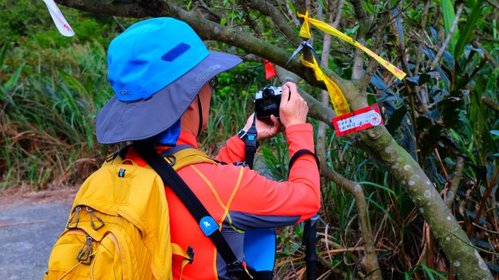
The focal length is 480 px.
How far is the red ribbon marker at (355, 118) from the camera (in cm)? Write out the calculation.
Edges: (334, 129), (381, 113)
Real span parallel to the image plane ≈ 17.5 cm
Apparent span = √((381 - 334)² + (129 - 113)²) = 50 px
Depth = focal length × real span / apparent span = 480 × 17.5 / 50 = 168.0 cm
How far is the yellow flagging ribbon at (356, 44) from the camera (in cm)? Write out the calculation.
Edges: (298, 16), (406, 74)
Real span parallel to the image plane ≈ 43.2 cm
Apparent span = √((406 - 298)² + (74 - 16)²) = 123 px
Depth = focal length × real span / apparent span = 480 × 43.2 / 123 = 168.6 cm
